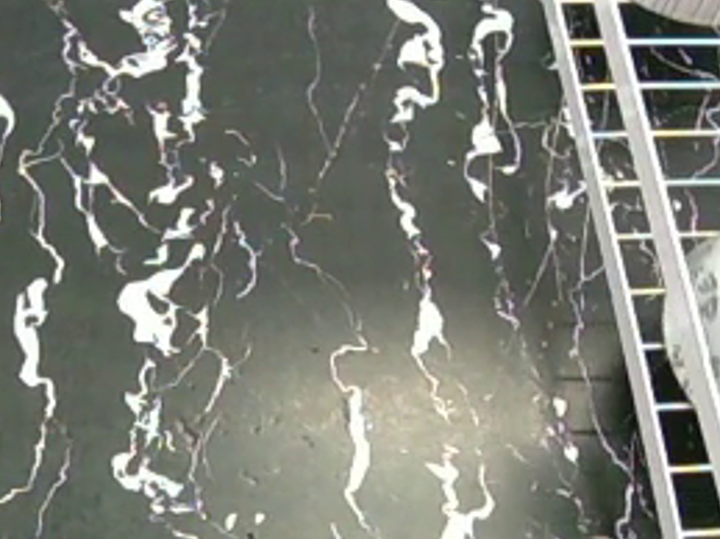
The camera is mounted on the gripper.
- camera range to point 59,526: 16.9 in
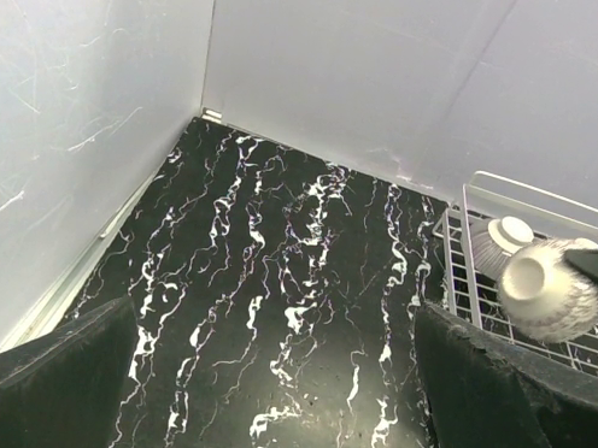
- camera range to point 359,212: 30.7 in
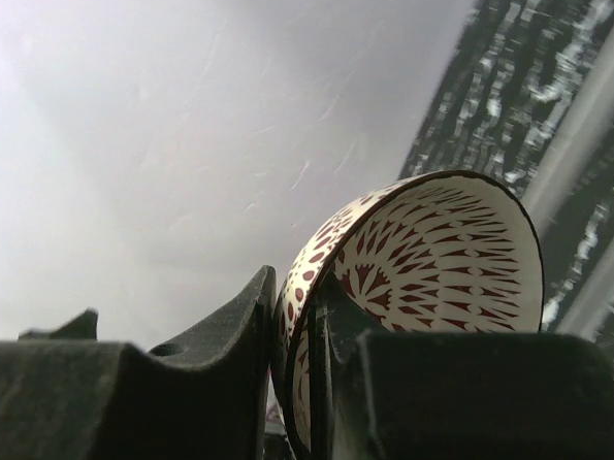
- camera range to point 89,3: 21.5 in
